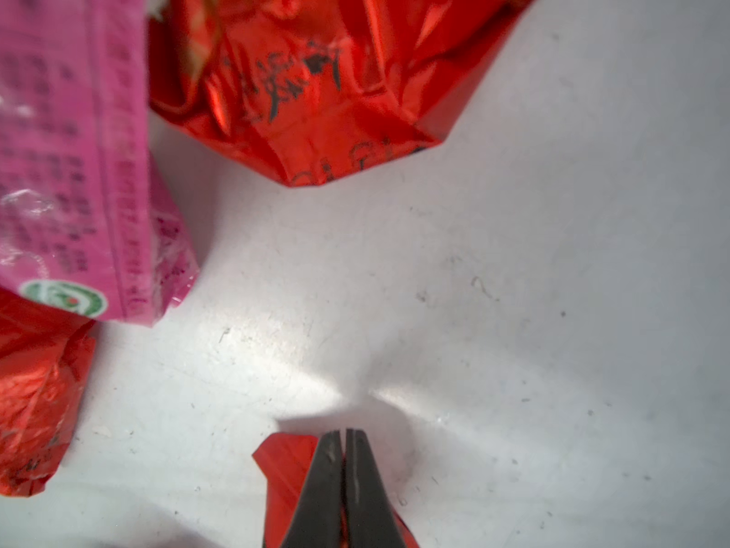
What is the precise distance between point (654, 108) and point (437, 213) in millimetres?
56

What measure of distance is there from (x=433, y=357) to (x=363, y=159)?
6.3 cm

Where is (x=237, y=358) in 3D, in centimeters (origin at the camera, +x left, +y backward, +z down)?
(4.5, -10.5, 2.8)

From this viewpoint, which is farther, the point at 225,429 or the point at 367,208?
the point at 225,429

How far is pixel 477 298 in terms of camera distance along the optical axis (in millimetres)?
95

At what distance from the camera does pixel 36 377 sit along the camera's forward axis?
0.088 meters

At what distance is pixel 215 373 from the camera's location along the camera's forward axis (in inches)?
4.23

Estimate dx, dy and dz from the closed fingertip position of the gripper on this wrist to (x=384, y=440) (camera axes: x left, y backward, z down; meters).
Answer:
(-0.012, -0.015, 0.005)

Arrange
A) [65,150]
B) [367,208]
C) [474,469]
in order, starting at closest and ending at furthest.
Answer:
[65,150], [367,208], [474,469]

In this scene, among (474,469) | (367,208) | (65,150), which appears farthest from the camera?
(474,469)

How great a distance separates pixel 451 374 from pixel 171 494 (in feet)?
0.407

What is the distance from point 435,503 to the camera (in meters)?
0.115

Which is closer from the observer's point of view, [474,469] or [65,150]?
[65,150]

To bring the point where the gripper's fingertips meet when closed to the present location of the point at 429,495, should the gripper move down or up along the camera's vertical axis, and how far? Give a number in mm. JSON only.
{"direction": "down", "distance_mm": 25}

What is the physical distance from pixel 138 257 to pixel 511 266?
93 mm

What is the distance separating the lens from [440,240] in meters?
0.092

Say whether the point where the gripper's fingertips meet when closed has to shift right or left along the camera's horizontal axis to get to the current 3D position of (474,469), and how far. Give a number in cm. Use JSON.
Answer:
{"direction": "right", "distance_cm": 4.4}

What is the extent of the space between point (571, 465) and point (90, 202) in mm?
147

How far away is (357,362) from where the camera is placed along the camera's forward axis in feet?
0.339

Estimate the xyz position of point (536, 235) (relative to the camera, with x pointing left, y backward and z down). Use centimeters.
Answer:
(-4.8, -9.0, -1.0)

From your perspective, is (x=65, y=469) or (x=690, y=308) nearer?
(x=690, y=308)

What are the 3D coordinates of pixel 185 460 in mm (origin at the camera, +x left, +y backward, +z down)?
(72, -118, 69)

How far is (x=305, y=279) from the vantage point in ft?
0.317

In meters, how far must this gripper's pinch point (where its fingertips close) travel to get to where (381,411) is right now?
0.018

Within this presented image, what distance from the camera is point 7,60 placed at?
3.5 cm

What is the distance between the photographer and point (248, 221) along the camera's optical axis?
0.304 ft

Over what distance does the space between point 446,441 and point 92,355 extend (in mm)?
133
